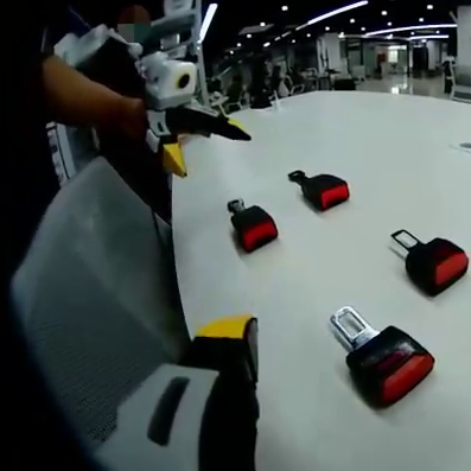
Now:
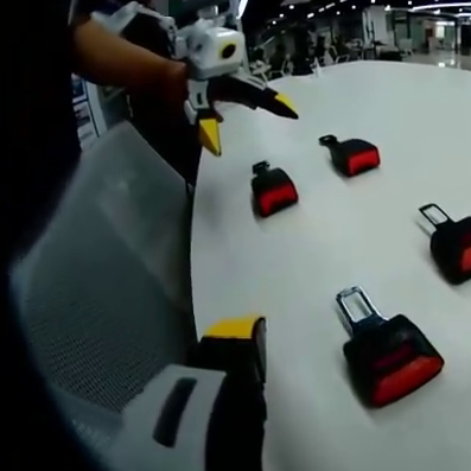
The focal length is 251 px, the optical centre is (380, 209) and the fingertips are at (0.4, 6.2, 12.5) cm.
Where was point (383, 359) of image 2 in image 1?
[383, 362]
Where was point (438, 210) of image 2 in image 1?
[408, 235]
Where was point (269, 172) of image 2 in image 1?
[247, 210]
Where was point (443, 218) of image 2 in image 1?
[413, 242]
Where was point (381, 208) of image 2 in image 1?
[356, 237]
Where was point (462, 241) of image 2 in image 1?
[433, 259]
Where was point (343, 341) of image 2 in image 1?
[343, 355]
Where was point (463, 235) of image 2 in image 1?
[433, 254]
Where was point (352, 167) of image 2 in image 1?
[325, 202]
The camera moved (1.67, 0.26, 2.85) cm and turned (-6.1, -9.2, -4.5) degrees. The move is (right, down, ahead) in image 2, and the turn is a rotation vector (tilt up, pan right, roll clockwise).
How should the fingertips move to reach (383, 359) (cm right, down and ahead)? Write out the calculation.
Same point in image 1: (383, 362)
Lens distortion: noticeable, but triangulation still works here
Without the rotation = (383, 362) rotated by (6.1, 9.2, 4.5) degrees = (412, 330)
Parallax in x = 412 − 383 = 29 px
Pixels from centre = 412 − 380 = 32 px
Depth = (focal length × move right − pixels from centre × move ahead) / parallax = (251 × 1.67 − 32 × 2.85) / 29 = (419.17 − 91.2) / 29 = 327.97 / 29 = 11.3 cm
Right of the camera ≈ 0.1 cm
Down from the camera ≈ 7.8 cm
From the fingertips = (right, down, depth) − fingertips = (0.1, 7.8, 11.3) − (0.4, 6.2, 12.5) = (-0.3, 1.6, -1.2) cm
Between the fingers? maybe
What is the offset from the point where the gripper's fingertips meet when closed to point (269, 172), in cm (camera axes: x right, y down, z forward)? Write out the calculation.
Same point in image 1: (247, 210)
Lens distortion: too large to triangulate
Estimated depth ≈ 29.9 cm
Right of the camera ≈ -14.3 cm
Down from the camera ≈ -4.8 cm
From the fingertips = (right, down, depth) − fingertips = (-14.3, -4.8, 29.9) − (0.4, 6.2, 12.5) = (-14.7, -11.0, 17.4) cm
Between the fingers? no
